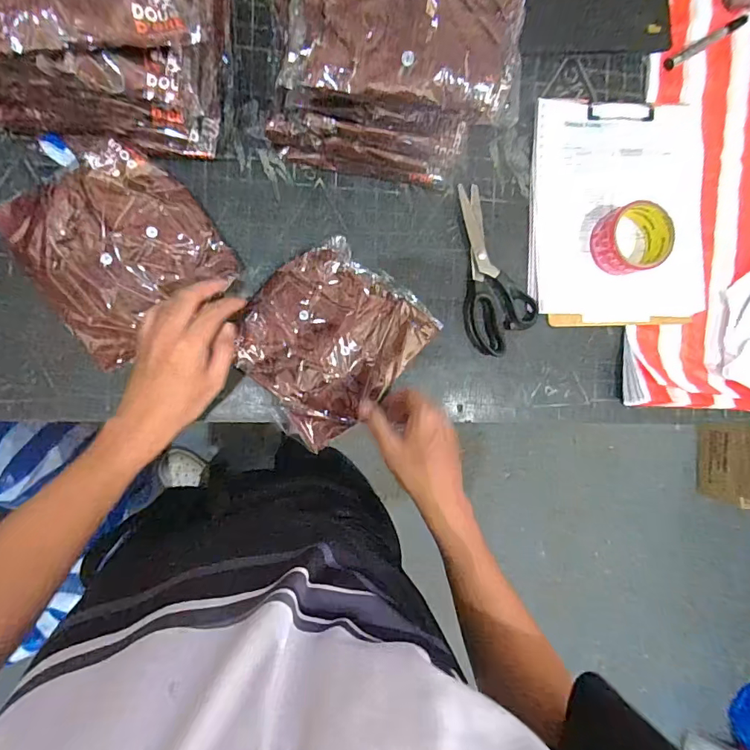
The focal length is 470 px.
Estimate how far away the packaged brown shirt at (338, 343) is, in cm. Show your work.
Edges: (416, 298), (288, 427)
Real span across the view ≈ 22.1 cm
Span in pixels = √((416 − 288)² + (427 − 298)²) = 182 px
Depth = focal length × real span ÷ span in pixels = 470 × 22.1 ÷ 182 = 57.1 cm
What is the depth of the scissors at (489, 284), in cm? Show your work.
Edges: (477, 185), (486, 355)
Real span across the view ≈ 22.6 cm
Span in pixels = √((486 − 477)² + (355 − 185)²) = 170 px
Depth = focal length × real span ÷ span in pixels = 470 × 22.6 ÷ 170 = 62.5 cm
